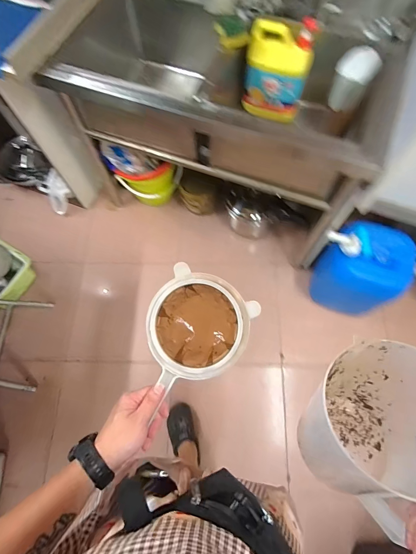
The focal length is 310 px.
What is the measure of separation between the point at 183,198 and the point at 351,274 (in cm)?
86.7

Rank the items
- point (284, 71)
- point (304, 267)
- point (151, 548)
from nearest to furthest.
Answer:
point (151, 548) → point (284, 71) → point (304, 267)

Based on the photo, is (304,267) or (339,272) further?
(304,267)

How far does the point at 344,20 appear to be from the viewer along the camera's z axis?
999mm

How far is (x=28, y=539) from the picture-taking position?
33.3 cm

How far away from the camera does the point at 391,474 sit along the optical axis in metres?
0.48

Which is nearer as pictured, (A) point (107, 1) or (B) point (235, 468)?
(A) point (107, 1)

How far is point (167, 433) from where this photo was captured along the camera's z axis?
1.27 meters

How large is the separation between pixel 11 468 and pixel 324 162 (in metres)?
1.69

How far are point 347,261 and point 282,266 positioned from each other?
40.0cm

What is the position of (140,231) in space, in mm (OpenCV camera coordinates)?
(-375, -252, 1702)

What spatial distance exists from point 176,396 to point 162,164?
104.8cm

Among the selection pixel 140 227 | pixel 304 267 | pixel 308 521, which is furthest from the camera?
pixel 140 227

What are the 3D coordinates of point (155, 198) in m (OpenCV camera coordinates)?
(-0.267, -0.399, 1.550)

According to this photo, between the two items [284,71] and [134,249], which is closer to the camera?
[284,71]

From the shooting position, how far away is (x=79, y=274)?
1.57 m

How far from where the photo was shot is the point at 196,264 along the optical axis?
1697mm

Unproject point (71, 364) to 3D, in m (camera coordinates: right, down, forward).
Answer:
(-0.608, 0.389, 1.360)

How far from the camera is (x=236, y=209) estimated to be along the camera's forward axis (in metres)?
1.51

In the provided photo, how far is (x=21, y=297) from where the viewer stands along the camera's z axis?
1476 mm

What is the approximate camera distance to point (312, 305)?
1.44m

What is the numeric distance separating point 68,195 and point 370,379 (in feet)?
5.17

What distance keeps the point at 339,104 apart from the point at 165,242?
1.03 meters
